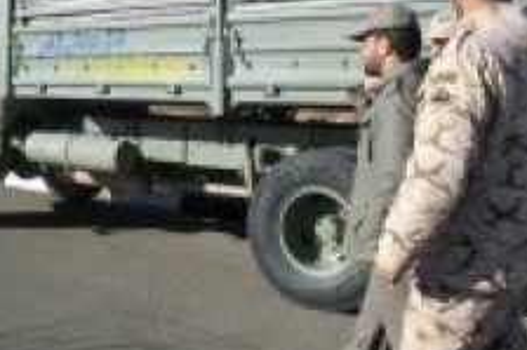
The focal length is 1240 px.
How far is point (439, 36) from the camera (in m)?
4.71
